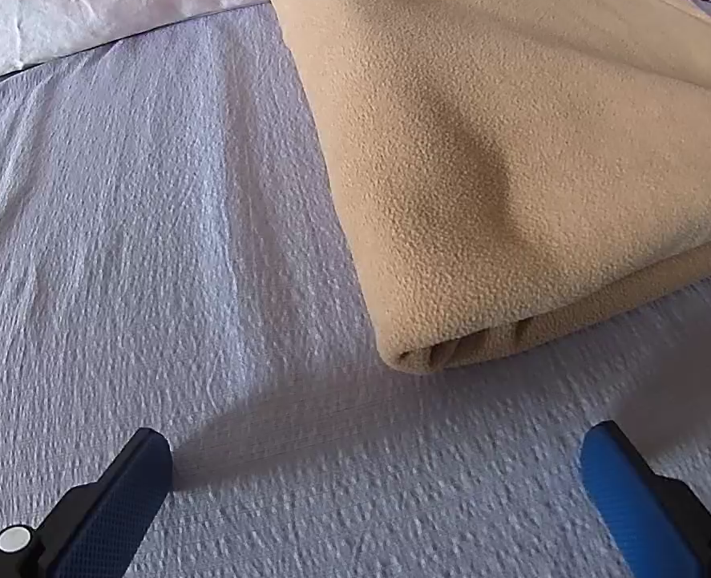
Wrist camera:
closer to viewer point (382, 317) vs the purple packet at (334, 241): Not in the image
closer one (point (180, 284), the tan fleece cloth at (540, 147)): tan fleece cloth at (540, 147)
